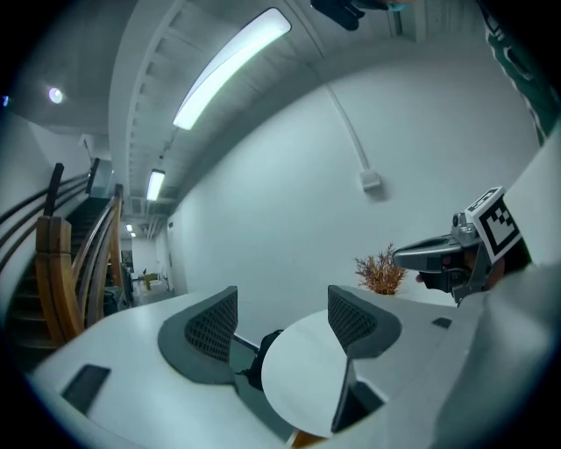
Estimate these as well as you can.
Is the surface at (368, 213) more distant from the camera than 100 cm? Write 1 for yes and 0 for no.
0
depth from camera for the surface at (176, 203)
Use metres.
2.596 m
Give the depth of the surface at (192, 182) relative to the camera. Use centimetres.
200.5 cm
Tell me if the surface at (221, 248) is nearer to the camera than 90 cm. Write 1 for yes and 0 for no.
0
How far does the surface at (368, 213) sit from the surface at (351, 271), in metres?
0.314 m
